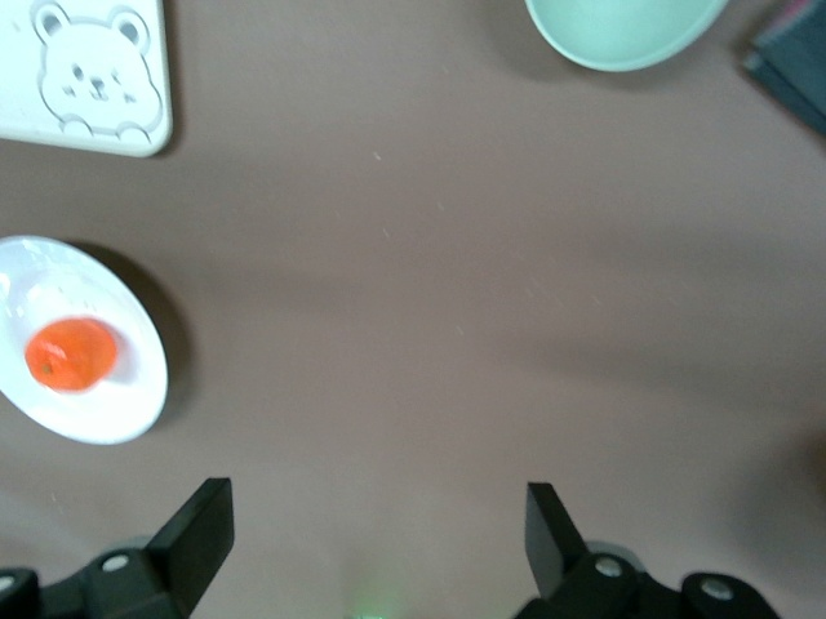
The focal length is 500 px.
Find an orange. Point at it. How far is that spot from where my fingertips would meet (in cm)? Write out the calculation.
Where the fingertips would meet: pixel (383, 493), depth ~ 16.4 cm
Orange: pixel (72, 351), depth ~ 46.9 cm
Forward = object depth - fingertip depth = 46.9 - 16.4 = 30.5 cm
Right of the fingertips ~ -31.5 cm
Down from the fingertips ~ -2.2 cm
Distance = sqrt(forward**2 + right**2 + down**2) = sqrt(30.5**2 + (-31.5)**2 + (-2.2)**2) = 43.9 cm
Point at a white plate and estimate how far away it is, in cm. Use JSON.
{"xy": [53, 283], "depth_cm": 49.5}
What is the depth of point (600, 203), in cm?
38.8
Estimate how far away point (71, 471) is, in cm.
61.4
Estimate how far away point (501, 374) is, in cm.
45.8
